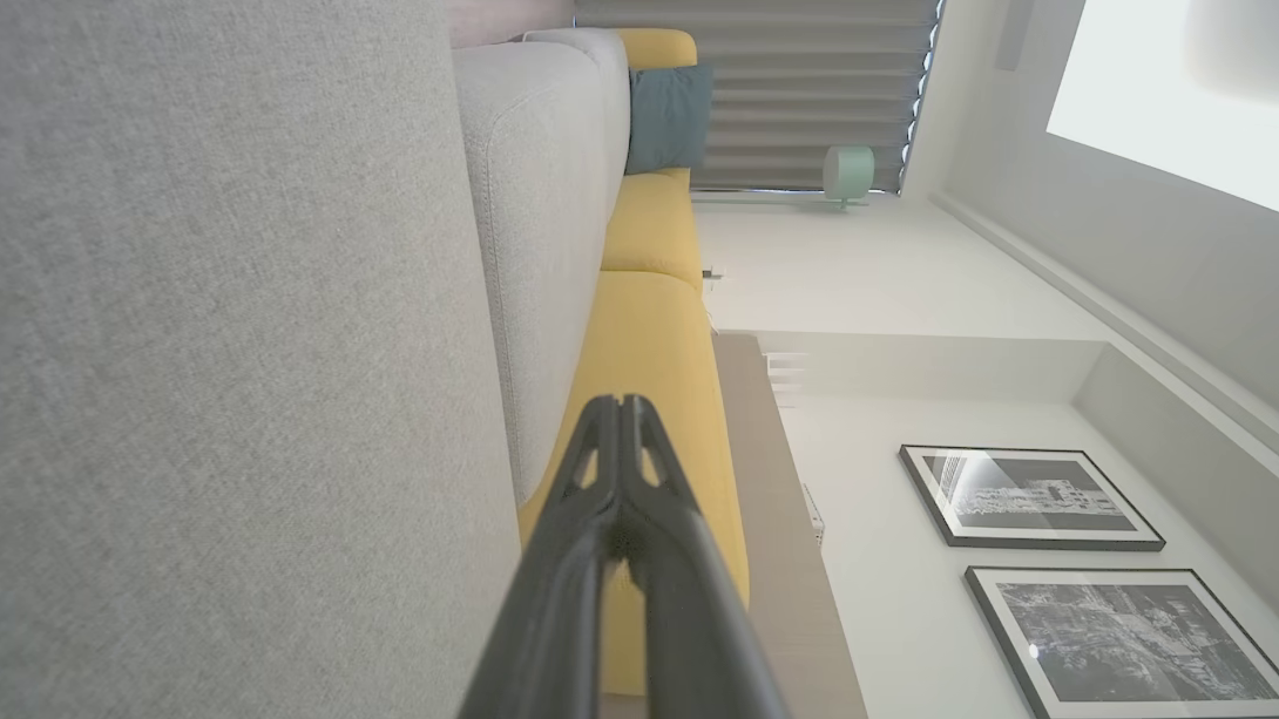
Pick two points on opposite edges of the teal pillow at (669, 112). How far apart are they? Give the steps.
Real size ~ 42.5 cm
Opposite edges: (667, 166), (672, 68)
Apparent size = sqrt((672 - 667)**2 + (166 - 68)**2) = 98 px
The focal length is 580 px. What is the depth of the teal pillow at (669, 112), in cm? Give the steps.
Distance from the camera = focal length * real size / apparent size = 580 * 42.5 / 98 = 251.5 cm
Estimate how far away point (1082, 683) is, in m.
1.199
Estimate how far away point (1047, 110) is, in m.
2.701
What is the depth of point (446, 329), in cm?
33.3
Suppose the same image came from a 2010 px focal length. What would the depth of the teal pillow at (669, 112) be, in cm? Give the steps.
Distance from the camera = focal length * real size / apparent size = 2010 * 42.5 / 98 = 871.7 cm
